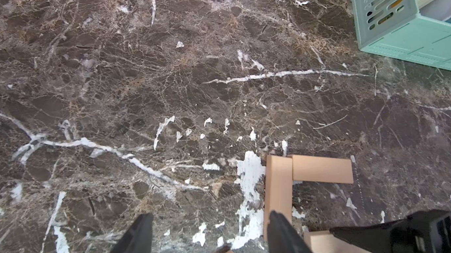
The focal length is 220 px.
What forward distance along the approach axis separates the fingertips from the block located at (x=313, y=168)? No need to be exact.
Around 15 cm.

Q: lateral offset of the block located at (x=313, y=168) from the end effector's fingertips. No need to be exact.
13 cm right.

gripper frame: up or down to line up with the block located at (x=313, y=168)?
Down.

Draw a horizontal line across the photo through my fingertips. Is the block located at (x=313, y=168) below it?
No.

